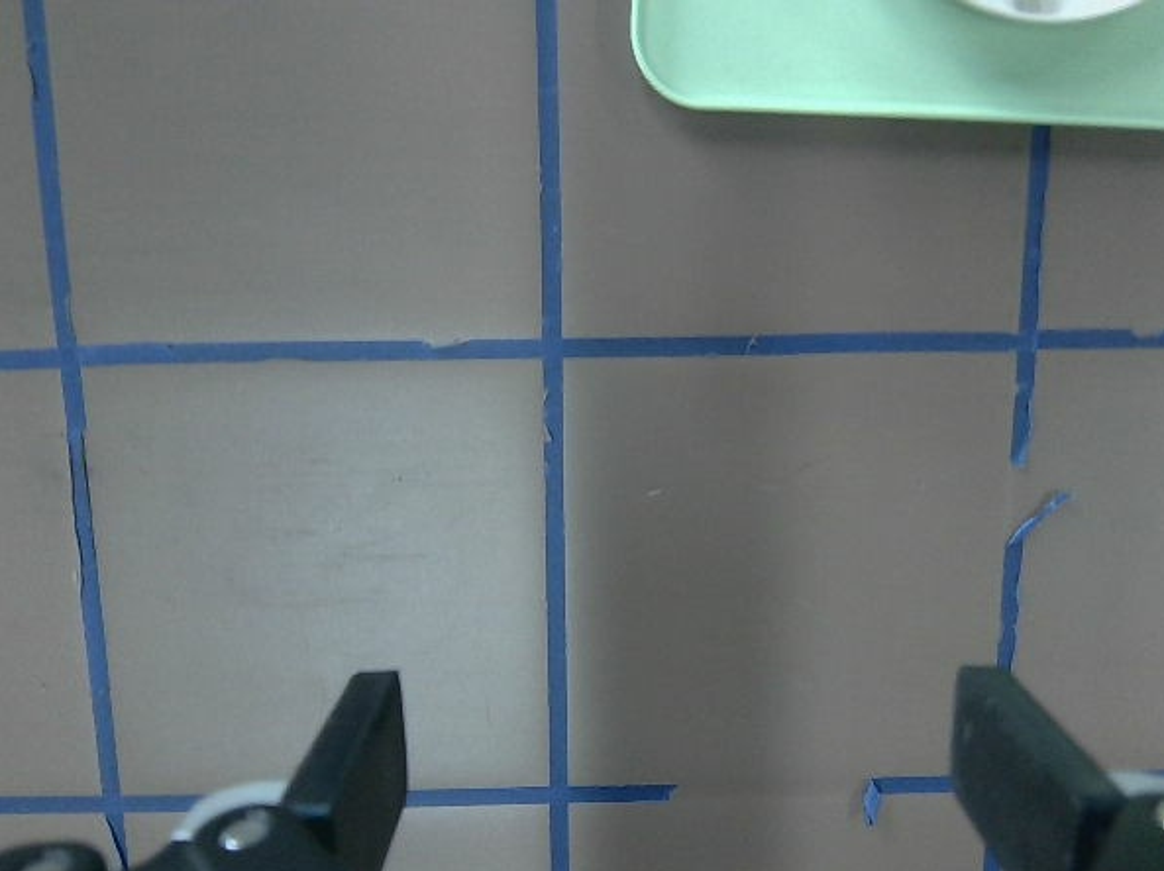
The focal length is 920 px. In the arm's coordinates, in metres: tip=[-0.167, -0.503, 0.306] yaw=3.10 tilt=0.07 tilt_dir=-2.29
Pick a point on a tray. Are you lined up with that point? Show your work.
Tray: at (1141, 67)
Going straight down, the gripper lands at: (621, 452)
Offset right in the picture ~ 0.252 m
Offset up in the picture ~ 0.181 m
Picture right, in the arm's axes = (cos(yaw), sin(yaw)) = (cos(3.10), sin(3.10)) = (-0.999, 0.042)
Picture up, in the arm's axes = (-sin(yaw), cos(yaw)) = (-0.042, -0.999)
Move = offset right * picture right + offset up * picture up = 0.252 * (-0.999, 0.042) + 0.181 * (-0.042, -0.999) = (-0.259, -0.170) m
Goal = tip + move = (-0.167, -0.503) + (-0.259, -0.170) = (-0.426, -0.673) m
Length of the move = sqrt((-0.259)**2 + (-0.170)**2) = 0.310 m
Lined up (within 0.02 m)? 0.310 >= 0.02, so no
